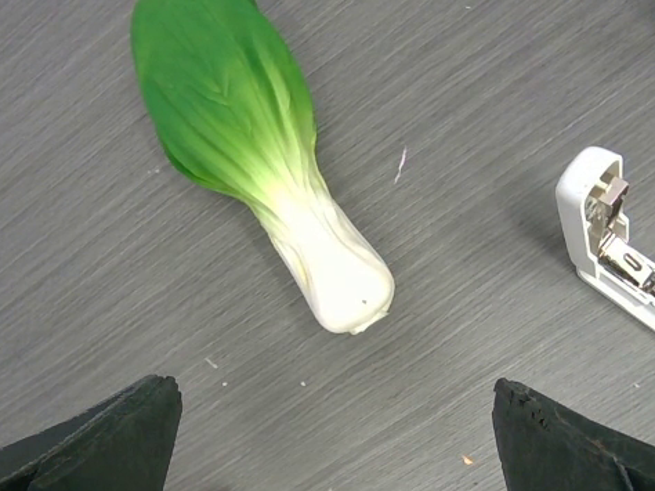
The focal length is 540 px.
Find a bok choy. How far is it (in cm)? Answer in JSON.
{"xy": [224, 86], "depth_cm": 31.3}
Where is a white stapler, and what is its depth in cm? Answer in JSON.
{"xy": [592, 188], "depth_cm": 23.3}
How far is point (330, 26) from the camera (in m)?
0.372
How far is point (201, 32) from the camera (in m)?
0.314
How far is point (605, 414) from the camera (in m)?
0.331
